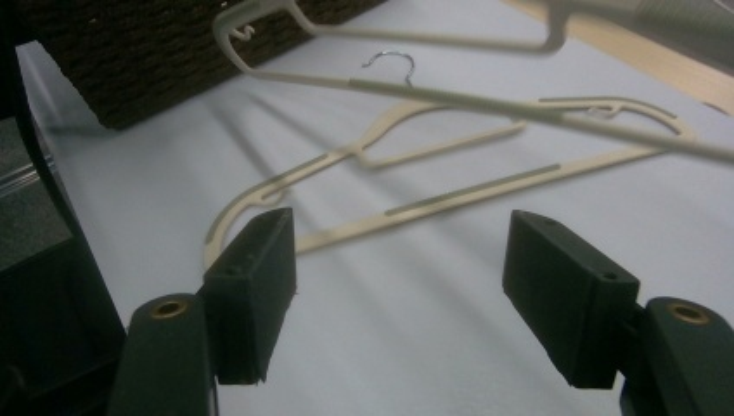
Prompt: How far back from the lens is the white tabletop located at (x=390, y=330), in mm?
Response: around 242 mm

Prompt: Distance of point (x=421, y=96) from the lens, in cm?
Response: around 35 cm

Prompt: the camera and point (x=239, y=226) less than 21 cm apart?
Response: no

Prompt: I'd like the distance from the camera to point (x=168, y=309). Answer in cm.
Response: around 7 cm

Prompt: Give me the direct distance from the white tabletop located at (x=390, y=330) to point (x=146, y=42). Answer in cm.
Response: around 30 cm

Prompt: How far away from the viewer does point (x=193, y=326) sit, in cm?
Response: around 6 cm

